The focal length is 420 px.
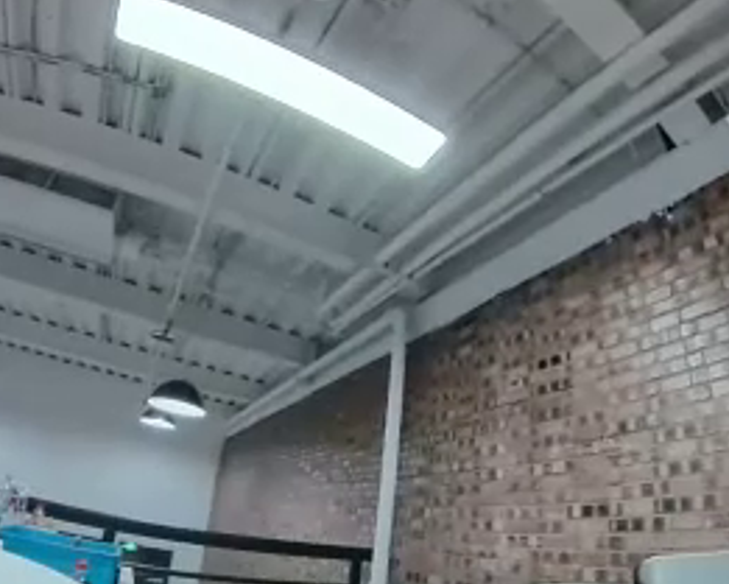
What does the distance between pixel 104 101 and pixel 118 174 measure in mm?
438

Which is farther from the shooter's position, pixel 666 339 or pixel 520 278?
pixel 520 278

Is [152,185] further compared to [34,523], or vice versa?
[152,185]

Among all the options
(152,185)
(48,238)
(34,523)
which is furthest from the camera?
(48,238)

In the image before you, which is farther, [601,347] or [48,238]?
[48,238]

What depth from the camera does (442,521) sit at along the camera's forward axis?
79.95 inches

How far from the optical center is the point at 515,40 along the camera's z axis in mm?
1753

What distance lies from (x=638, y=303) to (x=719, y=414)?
1.877 ft

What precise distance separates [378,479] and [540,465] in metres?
1.32

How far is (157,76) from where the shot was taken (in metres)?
1.99

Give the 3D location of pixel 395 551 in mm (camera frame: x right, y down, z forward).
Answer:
(204, 1555, 2232)

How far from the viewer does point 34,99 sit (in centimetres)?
203.4

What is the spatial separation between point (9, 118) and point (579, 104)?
2852 mm

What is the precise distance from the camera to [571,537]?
4.641ft

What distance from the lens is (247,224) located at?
2.51 metres

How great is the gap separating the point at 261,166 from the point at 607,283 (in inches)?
78.54

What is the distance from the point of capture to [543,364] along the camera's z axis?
1.91m

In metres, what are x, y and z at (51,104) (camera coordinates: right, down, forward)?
(-1.789, -1.173, 2.078)

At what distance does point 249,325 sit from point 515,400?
3.02 meters

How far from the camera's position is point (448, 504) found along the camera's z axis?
2.05m

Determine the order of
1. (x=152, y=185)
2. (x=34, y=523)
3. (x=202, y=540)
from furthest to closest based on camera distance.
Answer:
1. (x=152, y=185)
2. (x=202, y=540)
3. (x=34, y=523)

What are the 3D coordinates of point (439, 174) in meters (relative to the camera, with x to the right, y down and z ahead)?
(0.443, -0.697, 2.495)

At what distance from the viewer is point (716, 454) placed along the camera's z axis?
111.0 centimetres
